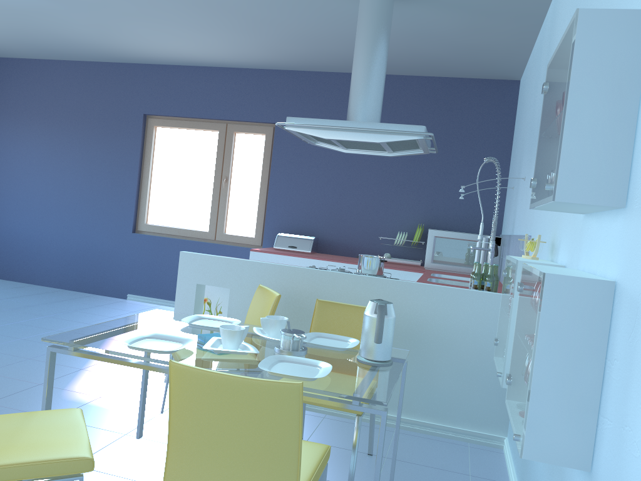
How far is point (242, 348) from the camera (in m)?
1.967
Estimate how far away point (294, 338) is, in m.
2.006
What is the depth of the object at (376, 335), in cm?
202.2
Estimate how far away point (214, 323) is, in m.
2.331
